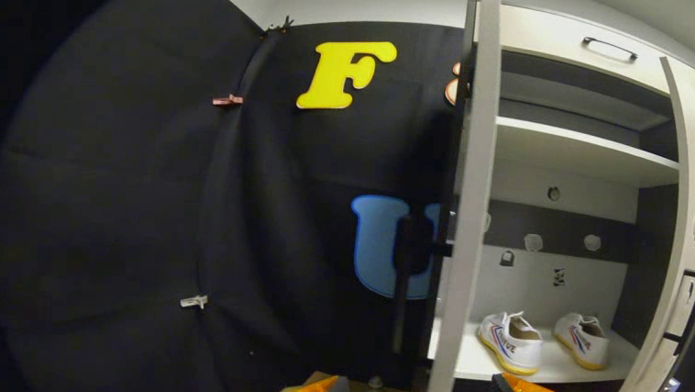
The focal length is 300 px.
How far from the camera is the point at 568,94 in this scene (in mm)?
487

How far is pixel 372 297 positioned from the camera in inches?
31.91

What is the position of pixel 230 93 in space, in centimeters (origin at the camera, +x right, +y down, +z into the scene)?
(-43.3, -42.3, 93.6)

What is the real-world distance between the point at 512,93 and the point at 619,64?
28.3cm

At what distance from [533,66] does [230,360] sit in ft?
4.10

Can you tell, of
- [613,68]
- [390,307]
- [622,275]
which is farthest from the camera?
[390,307]

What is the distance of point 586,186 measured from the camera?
543 millimetres

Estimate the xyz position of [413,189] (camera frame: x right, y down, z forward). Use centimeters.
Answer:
(18.4, -2.2, 81.7)

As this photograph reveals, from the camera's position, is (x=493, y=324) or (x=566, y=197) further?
(x=566, y=197)

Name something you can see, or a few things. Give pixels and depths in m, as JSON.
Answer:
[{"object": "shoe cabinet", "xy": [566, 148], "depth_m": 0.428}]

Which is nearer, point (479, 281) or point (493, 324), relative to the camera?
point (493, 324)

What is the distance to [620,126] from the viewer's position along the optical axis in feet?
1.67

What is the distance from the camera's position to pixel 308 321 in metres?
0.84

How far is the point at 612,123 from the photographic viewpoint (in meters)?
0.52

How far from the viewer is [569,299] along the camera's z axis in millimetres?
523

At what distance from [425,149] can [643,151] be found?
0.58m

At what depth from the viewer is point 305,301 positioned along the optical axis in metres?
0.85

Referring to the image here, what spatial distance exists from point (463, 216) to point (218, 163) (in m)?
0.91
